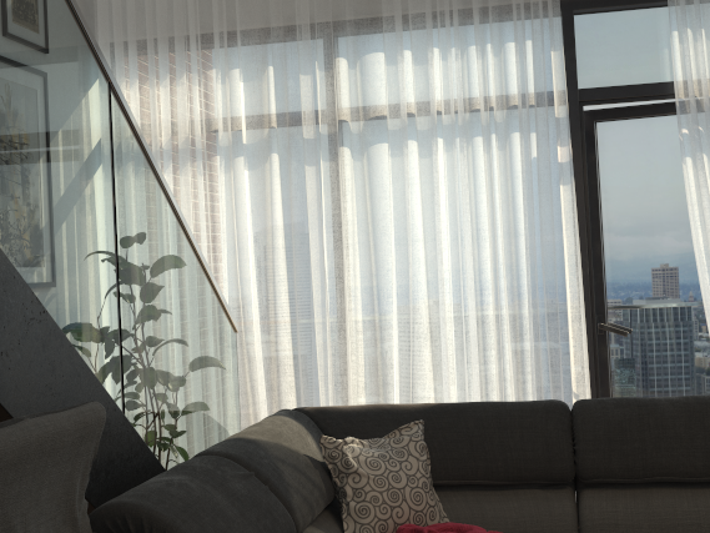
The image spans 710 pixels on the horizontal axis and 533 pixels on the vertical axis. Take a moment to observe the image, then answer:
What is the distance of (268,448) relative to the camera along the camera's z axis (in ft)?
10.4

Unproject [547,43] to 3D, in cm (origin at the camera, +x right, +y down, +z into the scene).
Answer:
(92, -107, 527)

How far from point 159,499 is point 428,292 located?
2.97 m

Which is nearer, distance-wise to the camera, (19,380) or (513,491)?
(19,380)

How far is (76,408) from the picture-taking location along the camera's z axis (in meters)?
2.18

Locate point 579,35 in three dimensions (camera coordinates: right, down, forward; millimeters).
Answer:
(1101, -1132, 5407)

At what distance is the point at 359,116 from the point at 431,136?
36 centimetres

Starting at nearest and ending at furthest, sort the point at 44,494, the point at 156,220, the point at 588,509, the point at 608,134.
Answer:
the point at 44,494 → the point at 156,220 → the point at 588,509 → the point at 608,134

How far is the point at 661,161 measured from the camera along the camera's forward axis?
5.47m

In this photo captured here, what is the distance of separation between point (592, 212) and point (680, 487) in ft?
7.52

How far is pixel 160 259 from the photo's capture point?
126 inches

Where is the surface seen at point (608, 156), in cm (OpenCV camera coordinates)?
(127, -55, 556)

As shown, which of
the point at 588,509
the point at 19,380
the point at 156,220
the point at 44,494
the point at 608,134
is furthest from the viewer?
the point at 608,134

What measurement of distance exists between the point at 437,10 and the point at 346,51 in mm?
492

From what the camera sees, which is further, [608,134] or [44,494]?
[608,134]

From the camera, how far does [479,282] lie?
5.30 meters

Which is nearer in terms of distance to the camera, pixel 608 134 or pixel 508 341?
pixel 508 341

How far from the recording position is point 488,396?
531 centimetres

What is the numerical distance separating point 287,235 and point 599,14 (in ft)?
6.12

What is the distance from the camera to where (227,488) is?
269cm

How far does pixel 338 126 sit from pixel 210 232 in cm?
82

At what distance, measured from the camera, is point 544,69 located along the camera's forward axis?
16.8 ft

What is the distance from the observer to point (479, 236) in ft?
17.4
